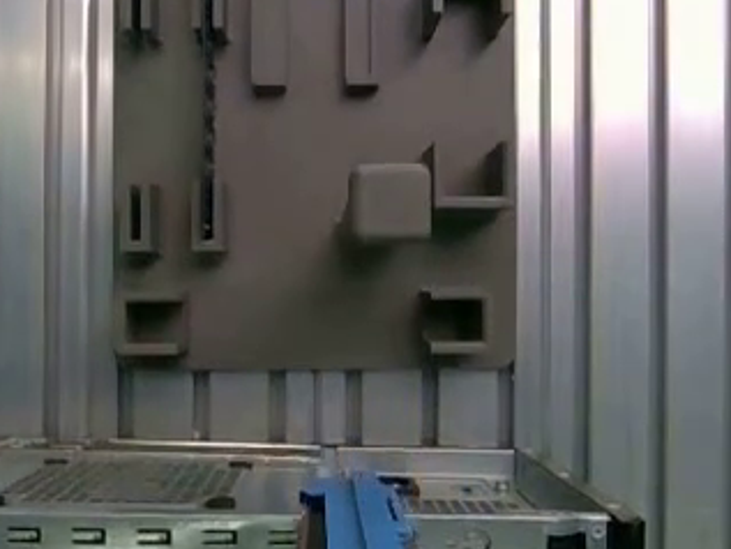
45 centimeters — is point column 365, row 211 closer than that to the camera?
Yes
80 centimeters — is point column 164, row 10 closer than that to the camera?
Yes
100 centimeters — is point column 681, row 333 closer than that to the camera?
Yes
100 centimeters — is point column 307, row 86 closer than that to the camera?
Yes
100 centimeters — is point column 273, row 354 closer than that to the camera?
Yes
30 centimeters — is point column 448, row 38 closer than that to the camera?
No
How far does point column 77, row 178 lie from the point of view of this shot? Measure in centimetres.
47.1 centimeters
